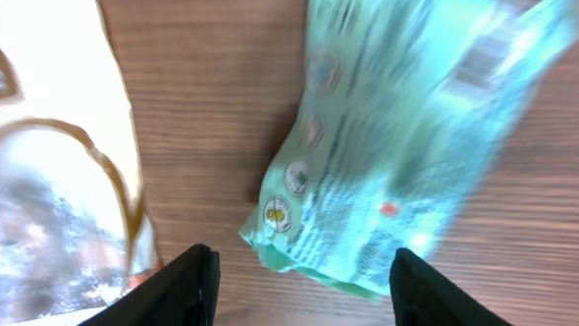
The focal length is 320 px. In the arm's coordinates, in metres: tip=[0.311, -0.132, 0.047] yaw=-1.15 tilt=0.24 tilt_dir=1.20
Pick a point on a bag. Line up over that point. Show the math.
Bag: pixel (72, 248)
Going straight down, the gripper lands at: (308, 225)
Error right in the picture ≈ -0.117 m
Error up in the picture ≈ -0.032 m
Picture right, in the arm's axes = (cos(yaw), sin(yaw)) = (cos(-1.15), sin(-1.15)) = (0.408, -0.913)
Picture up, in the arm's axes = (-sin(yaw), cos(yaw)) = (0.913, 0.408)
Move = error right × picture right + error up × picture up = -0.117 × (0.408, -0.913) + (-0.032) × (0.913, 0.408) = (-0.077, 0.094) m
Goal = tip + move = (0.311, -0.132) + (-0.077, 0.094) = (0.234, -0.038) m
Distance to move = √((-0.077)² + 0.094²) = 0.122 m
Lined up to begin with (within 0.02 m)? 0.122 ≥ 0.02, so no
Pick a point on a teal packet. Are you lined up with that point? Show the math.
Teal packet: pixel (434, 45)
Going straight down, the gripper lands at: (308, 225)
Error right in the picture ≈ 0.037 m
Error up in the picture ≈ 0.063 m
Picture right, in the arm's axes = (cos(yaw), sin(yaw)) = (cos(-1.15), sin(-1.15)) = (0.408, -0.913)
Picture up, in the arm's axes = (-sin(yaw), cos(yaw)) = (0.913, 0.408)
Move = error right × picture right + error up × picture up = 0.037 × (0.408, -0.913) + 0.063 × (0.913, 0.408) = (0.073, -0.008) m
Goal = tip + move = (0.311, -0.132) + (0.073, -0.008) = (0.384, -0.140) m
Distance to move = √(0.073² + (-0.008)²) = 0.073 m
Lined up (within 0.02 m)? 0.073 ≥ 0.02, so no
